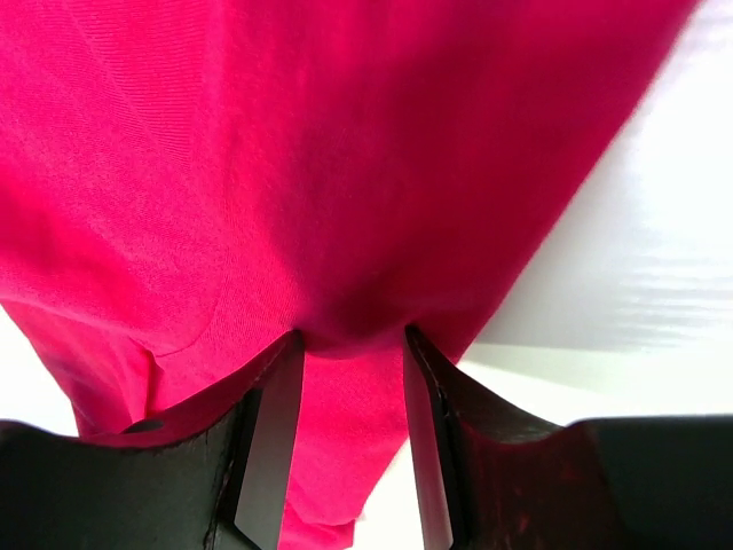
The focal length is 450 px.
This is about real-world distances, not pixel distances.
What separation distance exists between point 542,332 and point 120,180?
0.132 meters

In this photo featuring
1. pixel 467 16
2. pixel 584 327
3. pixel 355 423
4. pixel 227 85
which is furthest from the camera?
pixel 355 423

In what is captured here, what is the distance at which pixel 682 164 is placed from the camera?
0.292ft

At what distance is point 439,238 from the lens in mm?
115

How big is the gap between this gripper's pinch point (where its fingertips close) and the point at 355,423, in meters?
0.049

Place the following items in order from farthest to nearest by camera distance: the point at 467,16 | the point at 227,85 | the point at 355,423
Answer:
the point at 355,423
the point at 227,85
the point at 467,16

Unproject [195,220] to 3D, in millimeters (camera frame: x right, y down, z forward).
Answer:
(-52, -17, 134)

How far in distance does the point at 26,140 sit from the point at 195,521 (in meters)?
0.128

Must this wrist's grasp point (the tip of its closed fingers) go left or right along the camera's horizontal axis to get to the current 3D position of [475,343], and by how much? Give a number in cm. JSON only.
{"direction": "right", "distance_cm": 4.0}

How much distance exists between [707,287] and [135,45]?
14.4 cm

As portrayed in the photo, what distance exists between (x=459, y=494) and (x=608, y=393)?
3.96 inches

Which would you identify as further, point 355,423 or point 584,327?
point 355,423

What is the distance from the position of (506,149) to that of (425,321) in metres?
0.057

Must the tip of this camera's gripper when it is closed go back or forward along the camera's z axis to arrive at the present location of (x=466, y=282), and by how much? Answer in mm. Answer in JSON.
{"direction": "back", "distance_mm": 27}

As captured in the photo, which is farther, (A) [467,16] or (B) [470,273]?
(B) [470,273]

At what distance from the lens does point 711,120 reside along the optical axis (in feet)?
0.271

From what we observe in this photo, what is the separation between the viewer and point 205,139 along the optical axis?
0.114m

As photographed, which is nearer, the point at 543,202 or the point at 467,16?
the point at 467,16

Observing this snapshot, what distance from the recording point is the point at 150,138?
120mm

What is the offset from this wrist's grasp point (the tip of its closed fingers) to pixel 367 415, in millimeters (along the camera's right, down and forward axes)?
(5, 34, 26)

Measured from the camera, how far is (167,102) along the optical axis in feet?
0.366

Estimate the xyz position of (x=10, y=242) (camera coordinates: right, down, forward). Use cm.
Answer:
(-12.4, -1.3, 15.5)

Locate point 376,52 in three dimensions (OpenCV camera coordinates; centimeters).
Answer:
(0.1, -4.5, 9.0)

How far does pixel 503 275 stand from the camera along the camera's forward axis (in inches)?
4.68

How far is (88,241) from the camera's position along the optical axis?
0.156 m

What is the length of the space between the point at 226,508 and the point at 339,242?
2.81 inches

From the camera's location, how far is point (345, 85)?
0.315 ft
